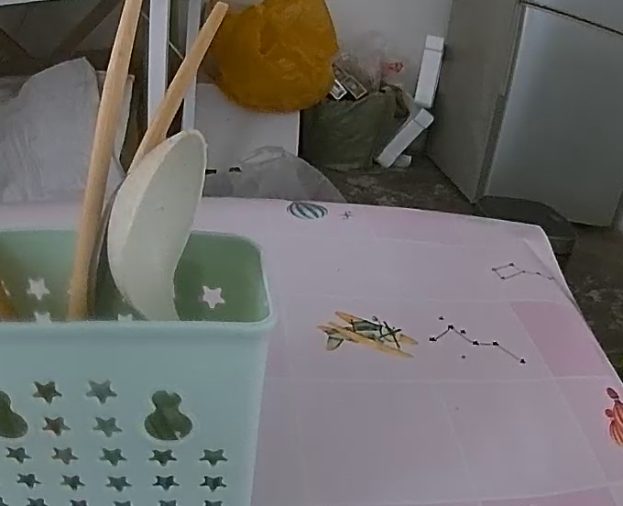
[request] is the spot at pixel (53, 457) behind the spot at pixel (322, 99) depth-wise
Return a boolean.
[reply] False
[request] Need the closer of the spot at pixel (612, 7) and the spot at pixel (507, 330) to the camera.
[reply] The spot at pixel (507, 330)
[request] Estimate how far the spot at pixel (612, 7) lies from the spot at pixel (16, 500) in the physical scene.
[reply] Roughly 196.6cm
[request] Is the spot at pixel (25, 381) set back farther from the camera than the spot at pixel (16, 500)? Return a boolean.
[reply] False
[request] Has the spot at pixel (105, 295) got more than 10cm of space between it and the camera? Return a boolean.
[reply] True
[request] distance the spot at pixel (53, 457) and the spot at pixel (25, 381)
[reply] Roughly 3.9cm
